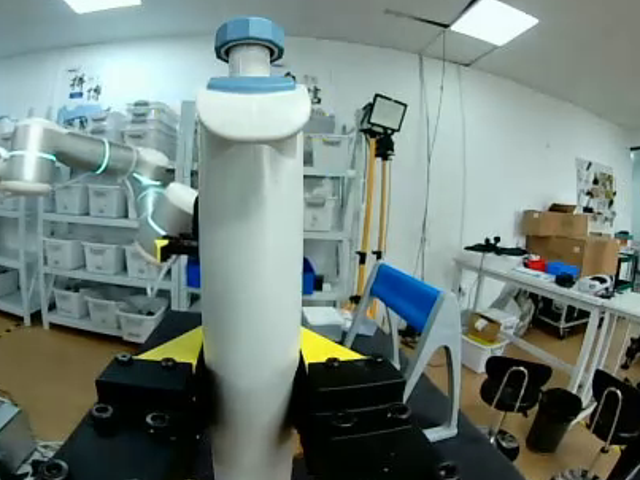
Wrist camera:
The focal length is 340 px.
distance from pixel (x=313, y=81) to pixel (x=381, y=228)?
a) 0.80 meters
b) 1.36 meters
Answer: b
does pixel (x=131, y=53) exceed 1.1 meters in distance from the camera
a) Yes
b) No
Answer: a
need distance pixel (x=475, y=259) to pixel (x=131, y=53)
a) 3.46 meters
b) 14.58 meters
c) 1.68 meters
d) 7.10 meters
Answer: a
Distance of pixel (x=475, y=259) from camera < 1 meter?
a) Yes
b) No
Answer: b
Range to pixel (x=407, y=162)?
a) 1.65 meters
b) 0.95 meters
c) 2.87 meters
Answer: c
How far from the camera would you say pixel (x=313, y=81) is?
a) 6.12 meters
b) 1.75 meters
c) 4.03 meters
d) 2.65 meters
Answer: d
